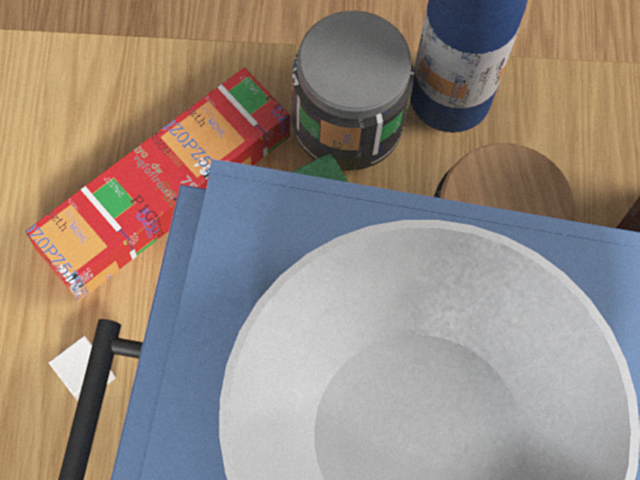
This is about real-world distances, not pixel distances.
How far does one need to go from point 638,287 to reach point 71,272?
0.42 metres

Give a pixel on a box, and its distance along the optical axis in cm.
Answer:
[153,181], 79.4 cm

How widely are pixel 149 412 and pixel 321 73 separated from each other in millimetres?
365

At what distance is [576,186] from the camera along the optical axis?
841 millimetres

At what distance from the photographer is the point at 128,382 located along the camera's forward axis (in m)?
0.78

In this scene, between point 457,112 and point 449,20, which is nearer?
point 449,20

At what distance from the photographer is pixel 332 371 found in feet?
1.43

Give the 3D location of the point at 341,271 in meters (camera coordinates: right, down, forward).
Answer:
(0.008, 0.011, 0.425)

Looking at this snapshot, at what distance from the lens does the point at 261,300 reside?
0.41m

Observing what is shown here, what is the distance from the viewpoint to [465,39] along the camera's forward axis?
730 mm

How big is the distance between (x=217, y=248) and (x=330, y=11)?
129.6cm

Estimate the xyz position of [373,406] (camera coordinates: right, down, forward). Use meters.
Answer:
(0.019, 0.061, 0.433)

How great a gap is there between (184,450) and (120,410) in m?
0.36

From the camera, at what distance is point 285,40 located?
5.548 feet

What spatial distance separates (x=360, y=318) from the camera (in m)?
0.44

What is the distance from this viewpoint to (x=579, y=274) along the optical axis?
1.500 feet

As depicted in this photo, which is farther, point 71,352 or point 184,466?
point 71,352

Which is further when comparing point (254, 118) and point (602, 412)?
point (254, 118)
